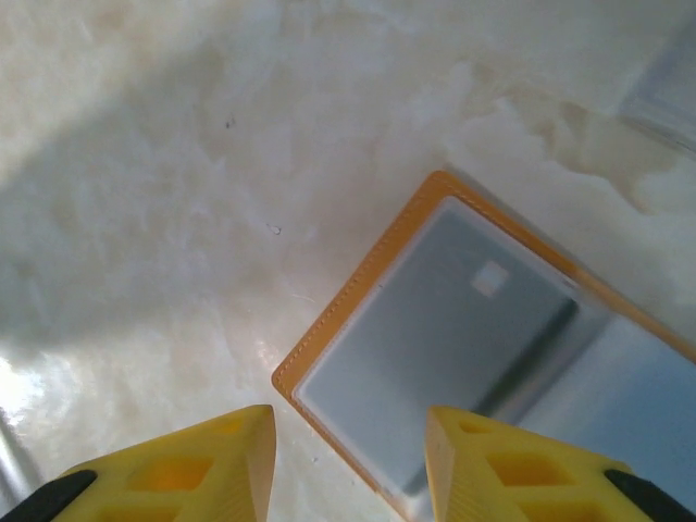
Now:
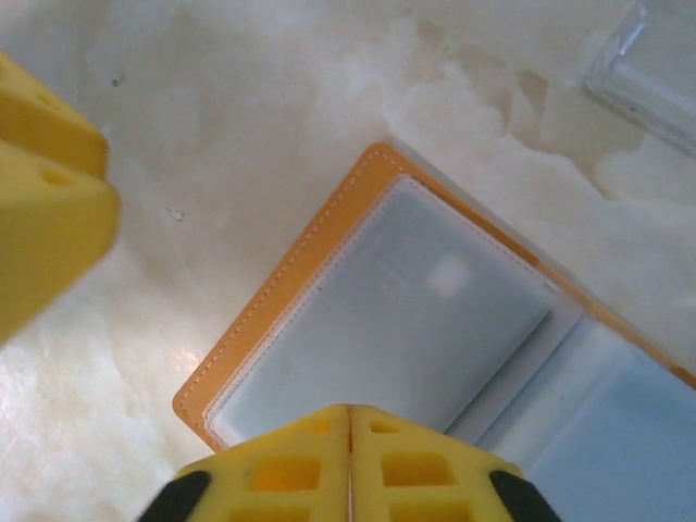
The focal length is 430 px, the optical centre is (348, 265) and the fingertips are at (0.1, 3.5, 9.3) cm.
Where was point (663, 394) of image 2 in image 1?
[685, 382]
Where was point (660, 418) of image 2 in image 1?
[681, 402]
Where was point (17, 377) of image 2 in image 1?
[155, 355]
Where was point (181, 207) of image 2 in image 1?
[278, 223]
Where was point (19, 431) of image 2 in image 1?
[157, 396]
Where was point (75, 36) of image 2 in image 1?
[198, 90]
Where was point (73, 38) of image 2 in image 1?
[196, 91]
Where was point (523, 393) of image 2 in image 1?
[556, 379]
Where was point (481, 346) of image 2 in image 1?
[519, 339]
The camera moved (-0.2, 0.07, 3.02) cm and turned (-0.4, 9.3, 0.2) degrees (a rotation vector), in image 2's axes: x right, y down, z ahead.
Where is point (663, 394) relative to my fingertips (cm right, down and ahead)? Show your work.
Same point in image 1: (685, 382)
Lens distortion: small
With the camera's turn undone = (685, 382) rotated by (0.4, -9.3, -0.2) degrees = (584, 366)
Shift in x = 584 - 663 = -79 px
Pixels from centre = 584 - 348 = 236 px
Depth = (focal length × move right - pixels from centre × move ahead) / shift = (430 × (-0.2) - 236 × 3.02) / (-79) = (-86 - 712.72) / (-79) = -798.72 / (-79) = 10.1 cm
Right of the camera = (x - centre x) × depth / focal length = (663 - 348) × 10.1 / 430 = 7.4 cm
Down from the camera = (y - centre y) × depth / focal length = (394 - 265) × 10.1 / 430 = 3.0 cm
Offset = (right, down, depth) - fingertips = (7.4, 3.0, 10.1) - (0.1, 3.5, 9.3) = (7.3, -0.5, 0.8) cm
If I closed now, would that point be between the fingertips? no
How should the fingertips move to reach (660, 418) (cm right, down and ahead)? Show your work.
Same point in image 1: (681, 402)
Lens distortion: small
With the camera's turn undone = (681, 402) rotated by (0.4, -9.3, -0.2) degrees = (581, 384)
Shift in x = 581 - 660 = -79 px
Pixels from centre = 581 - 348 = 233 px
Depth = (focal length × move right - pixels from centre × move ahead) / shift = (430 × (-0.2) - 233 × 3.02) / (-79) = (-86 - 703.66) / (-79) = -789.66 / (-79) = 10.0 cm
Right of the camera ≈ 7.4 cm
Down from the camera ≈ 3.6 cm
Offset = (right, down, depth) - fingertips = (7.4, 3.6, 10.0) - (0.1, 3.5, 9.3) = (7.3, 0.1, 0.7) cm
If I closed now, would that point be between the fingertips? no
